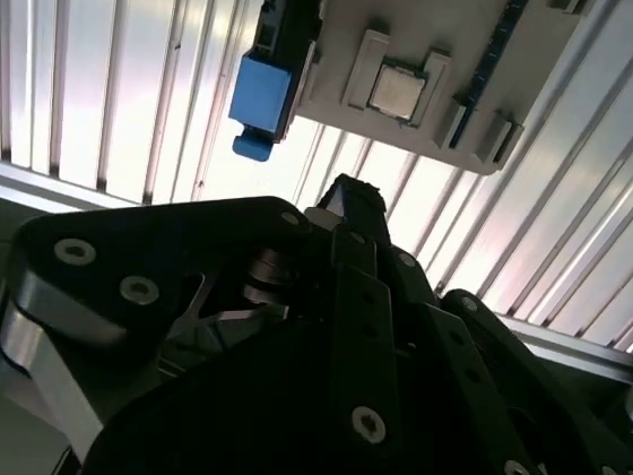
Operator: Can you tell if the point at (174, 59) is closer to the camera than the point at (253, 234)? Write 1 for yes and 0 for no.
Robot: 0
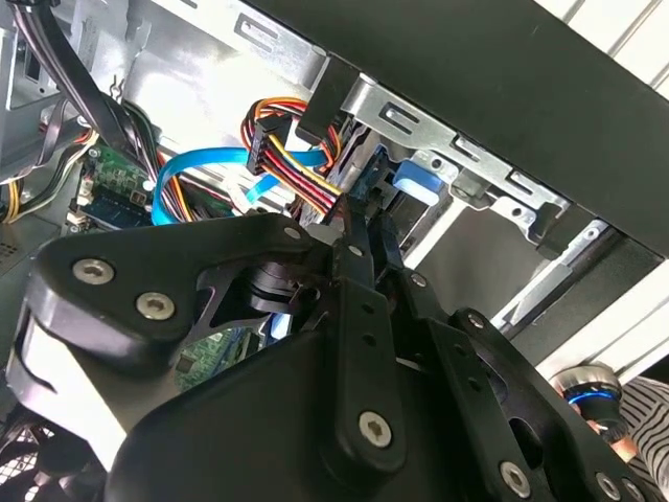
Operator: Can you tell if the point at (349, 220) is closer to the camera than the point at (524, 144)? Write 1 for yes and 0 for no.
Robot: 0
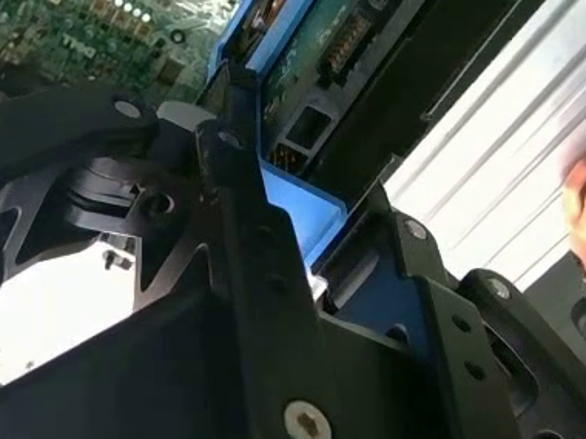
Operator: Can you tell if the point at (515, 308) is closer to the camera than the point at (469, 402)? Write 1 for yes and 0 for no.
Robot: 0
